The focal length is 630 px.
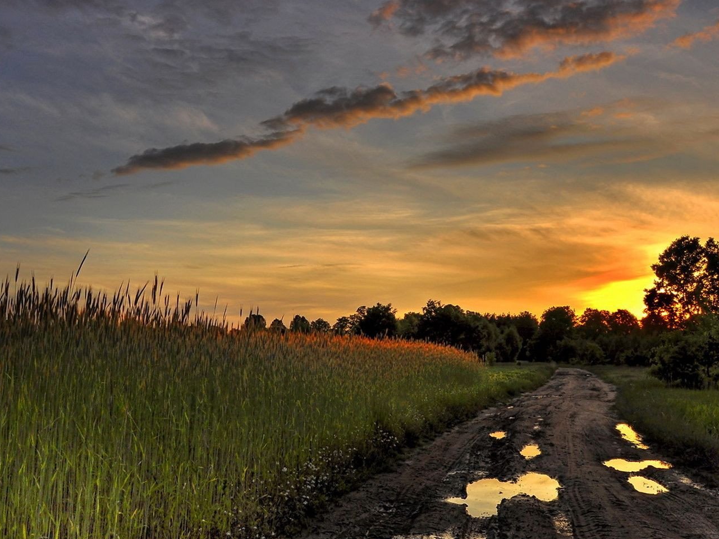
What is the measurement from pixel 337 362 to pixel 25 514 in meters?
10.4

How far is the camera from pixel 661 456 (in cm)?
1412

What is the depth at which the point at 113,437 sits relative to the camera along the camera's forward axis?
6.56 meters

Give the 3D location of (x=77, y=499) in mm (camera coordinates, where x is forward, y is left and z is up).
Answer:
(5953, 2696, -2199)

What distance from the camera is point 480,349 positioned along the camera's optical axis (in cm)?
6316

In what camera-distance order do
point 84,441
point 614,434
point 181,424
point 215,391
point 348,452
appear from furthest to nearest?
point 614,434
point 348,452
point 215,391
point 181,424
point 84,441

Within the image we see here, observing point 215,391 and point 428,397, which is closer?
point 215,391

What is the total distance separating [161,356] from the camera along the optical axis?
897 centimetres

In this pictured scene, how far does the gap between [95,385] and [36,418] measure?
1.21 m

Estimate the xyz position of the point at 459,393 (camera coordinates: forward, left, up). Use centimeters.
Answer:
(2314, -367, -456)

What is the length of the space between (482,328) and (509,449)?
51404mm

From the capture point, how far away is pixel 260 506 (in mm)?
8301

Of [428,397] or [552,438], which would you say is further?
[428,397]

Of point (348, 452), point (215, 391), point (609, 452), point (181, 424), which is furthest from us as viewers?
point (609, 452)

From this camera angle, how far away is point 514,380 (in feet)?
121

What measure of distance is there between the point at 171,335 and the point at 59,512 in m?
5.32

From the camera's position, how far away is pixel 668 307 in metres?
71.6

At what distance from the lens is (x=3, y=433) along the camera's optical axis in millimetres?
5723

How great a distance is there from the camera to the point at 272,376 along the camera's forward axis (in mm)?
11347

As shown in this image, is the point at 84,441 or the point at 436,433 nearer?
the point at 84,441

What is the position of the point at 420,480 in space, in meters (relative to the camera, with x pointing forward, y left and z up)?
(10.99, -1.05, -3.68)

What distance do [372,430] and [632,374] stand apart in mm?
46283

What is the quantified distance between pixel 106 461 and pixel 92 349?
81.5 inches
